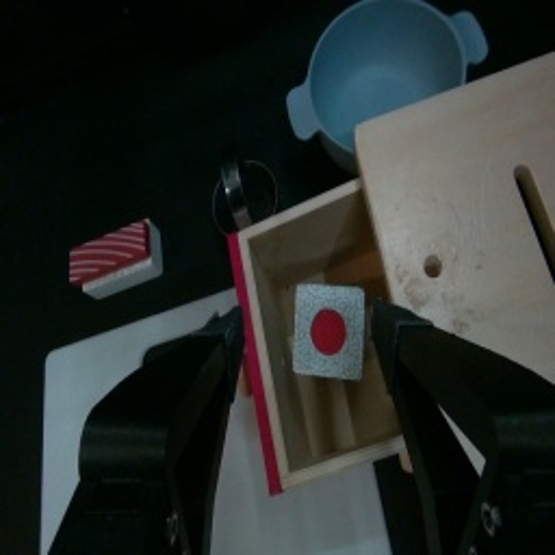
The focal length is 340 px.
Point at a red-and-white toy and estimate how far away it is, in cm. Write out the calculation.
Location: (113, 254)
Edge pixels: (69, 280), (160, 244)
Size in the image = √((160 - 69)² + (280 - 244)²) = 98 px
Actual size ≈ 8.8 cm
Distance = focal length · actual size / size in the image = 340 · 8.8 / 98 = 30.5 cm
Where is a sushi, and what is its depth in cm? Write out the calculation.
Location: (328, 328)
Edge pixels: (296, 329), (363, 333)
Size in the image = √((363 - 296)² + (333 - 329)²) = 67 px
Actual size ≈ 3.7 cm
Distance = focal length · actual size / size in the image = 340 · 3.7 / 67 = 18.8 cm
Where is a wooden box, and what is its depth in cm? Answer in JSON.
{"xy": [465, 196], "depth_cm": 17.6}
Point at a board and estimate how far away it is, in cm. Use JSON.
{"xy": [81, 382], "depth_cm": 31.5}
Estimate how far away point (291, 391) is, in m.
0.234
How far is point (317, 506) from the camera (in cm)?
25.5
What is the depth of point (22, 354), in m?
0.334
